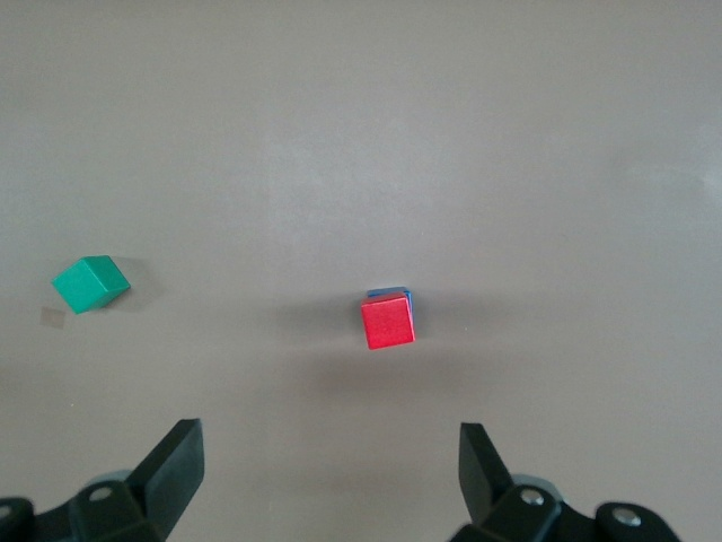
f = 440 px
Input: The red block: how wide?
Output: I'd say 5.0 centimeters.
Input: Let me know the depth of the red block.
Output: Estimated at 45.1 centimeters.
